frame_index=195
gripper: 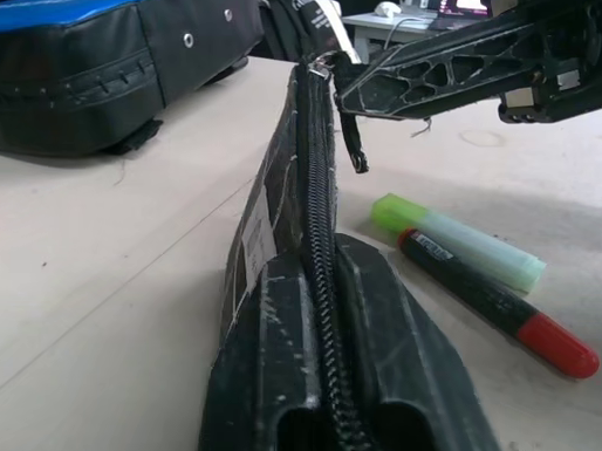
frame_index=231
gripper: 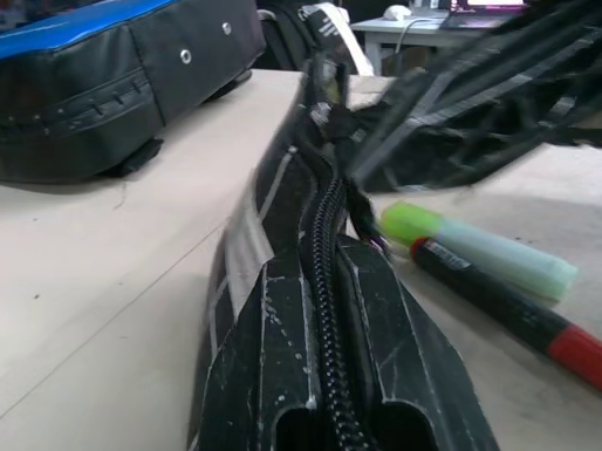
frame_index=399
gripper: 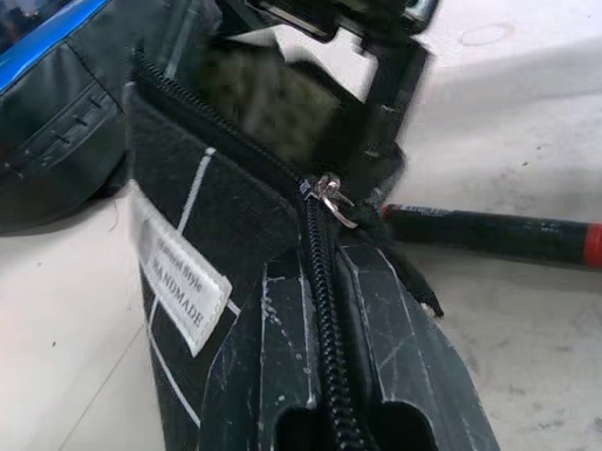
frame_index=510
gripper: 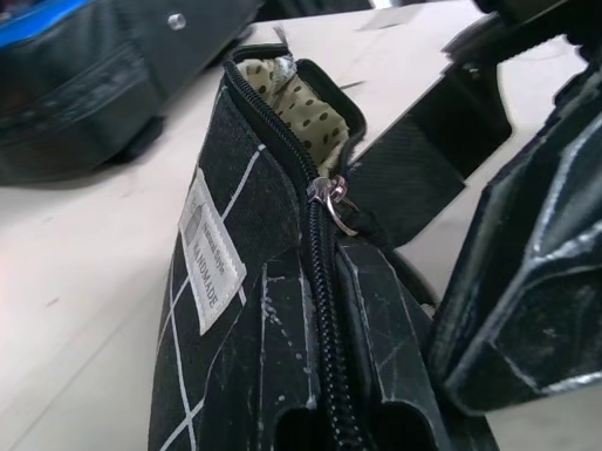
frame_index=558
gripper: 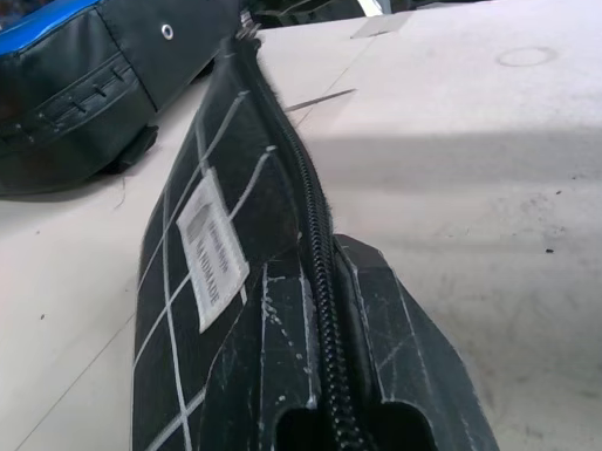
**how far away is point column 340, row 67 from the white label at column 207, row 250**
~16 inches.

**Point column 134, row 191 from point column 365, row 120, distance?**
~7 inches.

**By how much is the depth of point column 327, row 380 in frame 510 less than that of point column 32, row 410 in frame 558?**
5 inches.

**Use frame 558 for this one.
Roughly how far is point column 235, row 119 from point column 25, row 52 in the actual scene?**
~9 inches.

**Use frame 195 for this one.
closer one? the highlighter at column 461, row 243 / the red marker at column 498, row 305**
The red marker.

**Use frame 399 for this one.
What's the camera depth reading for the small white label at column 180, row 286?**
~5 inches.

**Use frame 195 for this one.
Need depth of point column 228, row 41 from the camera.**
~20 inches.

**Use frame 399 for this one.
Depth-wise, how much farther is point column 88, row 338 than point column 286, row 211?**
~6 inches.

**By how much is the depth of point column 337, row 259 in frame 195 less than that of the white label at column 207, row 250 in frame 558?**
2 inches.

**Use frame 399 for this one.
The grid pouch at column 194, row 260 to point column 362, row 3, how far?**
~4 inches.

